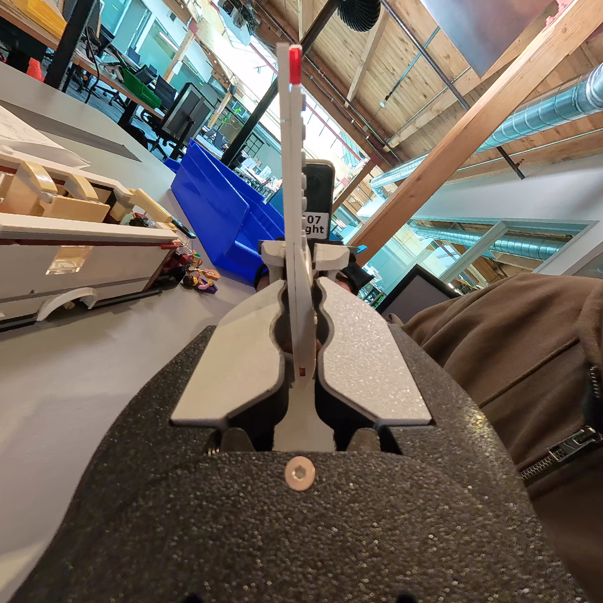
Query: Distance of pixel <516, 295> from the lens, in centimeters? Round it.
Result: Estimated at 33 centimeters.
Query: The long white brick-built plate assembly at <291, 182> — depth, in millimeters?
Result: About 106 millimeters.
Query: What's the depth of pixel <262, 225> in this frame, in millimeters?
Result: I'd estimate 621 millimeters.
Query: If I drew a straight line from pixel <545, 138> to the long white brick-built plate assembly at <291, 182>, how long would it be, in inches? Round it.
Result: It's about 169 inches.
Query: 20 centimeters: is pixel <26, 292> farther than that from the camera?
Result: No.
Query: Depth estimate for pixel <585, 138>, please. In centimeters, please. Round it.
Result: Depth: 249 centimeters.
